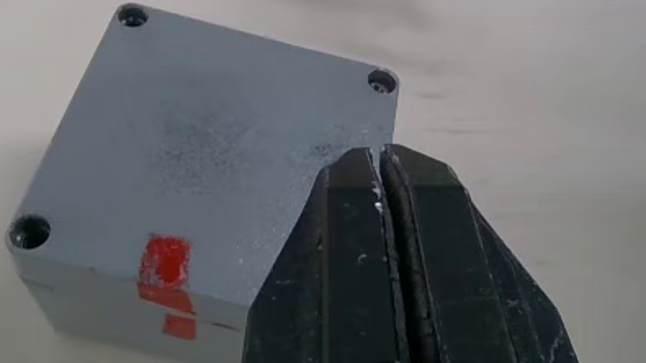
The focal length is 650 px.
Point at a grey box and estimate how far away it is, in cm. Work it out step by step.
Position in the image: (193, 141)
Endpoints: (121, 344), (270, 42)
Size in the image = sqrt((270 - 121)^2 + (344 - 42)^2) = 337 px
Physical size ≈ 8.7 cm
Distance from the camera = focal length * physical size / size in the image = 650 * 8.7 / 337 = 16.8 cm
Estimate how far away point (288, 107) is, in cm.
16.3
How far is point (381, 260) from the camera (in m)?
0.07
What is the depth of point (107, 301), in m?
0.14
